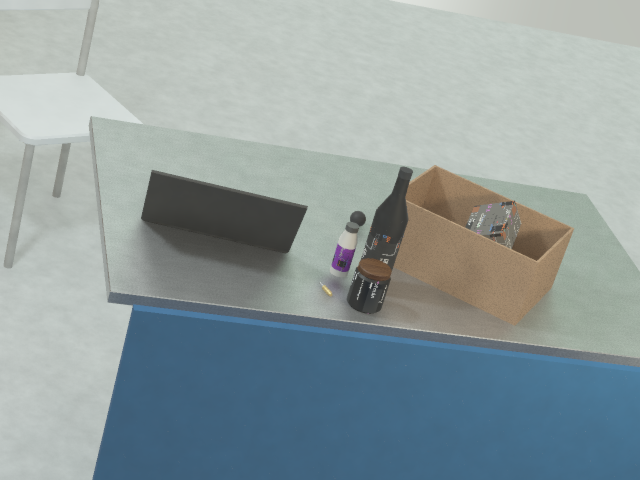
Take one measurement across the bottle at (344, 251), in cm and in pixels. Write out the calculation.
Actual size: about 13.3 cm
Endpoints: (337, 276), (353, 222)
Apparent size = sqrt((353 - 337)^2 + (276 - 222)^2) = 56 px
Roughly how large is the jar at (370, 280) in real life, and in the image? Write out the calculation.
Actual size: about 11.7 cm
Endpoints: (361, 311), (377, 260)
Apparent size = sqrt((377 - 361)^2 + (311 - 260)^2) = 53 px
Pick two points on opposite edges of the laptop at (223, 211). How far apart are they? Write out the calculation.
Actual size: about 34.8 cm
Endpoints: (146, 194), (298, 229)
Apparent size = sqrt((298 - 146)^2 + (229 - 194)^2) = 156 px
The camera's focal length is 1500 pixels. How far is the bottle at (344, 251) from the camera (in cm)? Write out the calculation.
Distance = focal length * actual size / apparent size = 1500 * 13.3 / 56 = 356.2 cm
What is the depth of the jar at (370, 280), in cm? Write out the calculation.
Distance = focal length * actual size / apparent size = 1500 * 11.7 / 53 = 331.1 cm
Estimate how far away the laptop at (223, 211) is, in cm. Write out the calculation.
Distance = focal length * actual size / apparent size = 1500 * 34.8 / 156 = 334.6 cm
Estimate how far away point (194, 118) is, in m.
6.019
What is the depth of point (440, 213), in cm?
374.5
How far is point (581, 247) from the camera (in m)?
3.927
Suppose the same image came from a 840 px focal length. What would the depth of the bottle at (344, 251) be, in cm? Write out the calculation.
Distance = focal length * actual size / apparent size = 840 * 13.3 / 56 = 199.5 cm
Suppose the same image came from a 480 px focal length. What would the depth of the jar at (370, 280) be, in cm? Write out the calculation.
Distance = focal length * actual size / apparent size = 480 * 11.7 / 53 = 106.0 cm
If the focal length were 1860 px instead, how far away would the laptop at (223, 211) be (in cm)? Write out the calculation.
Distance = focal length * actual size / apparent size = 1860 * 34.8 / 156 = 414.9 cm
